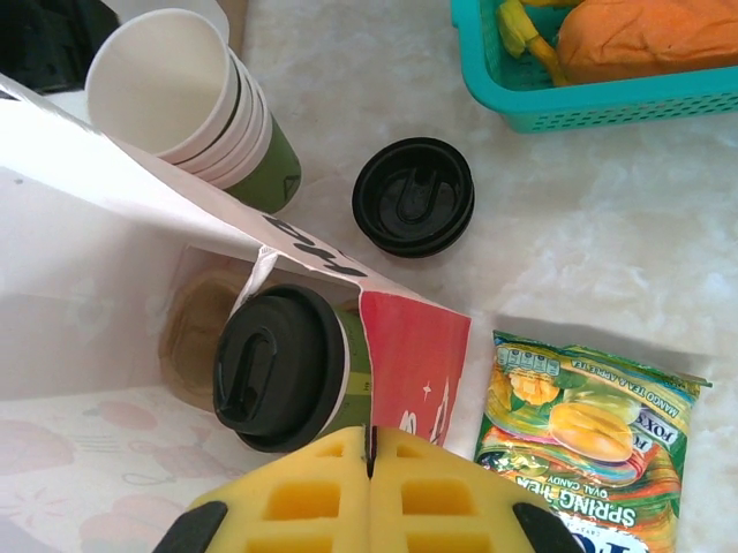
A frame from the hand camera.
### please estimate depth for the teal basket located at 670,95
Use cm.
approximately 24.0 cm

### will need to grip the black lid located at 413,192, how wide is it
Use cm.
approximately 8.9 cm

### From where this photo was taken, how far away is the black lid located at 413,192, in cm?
approximately 34.9 cm

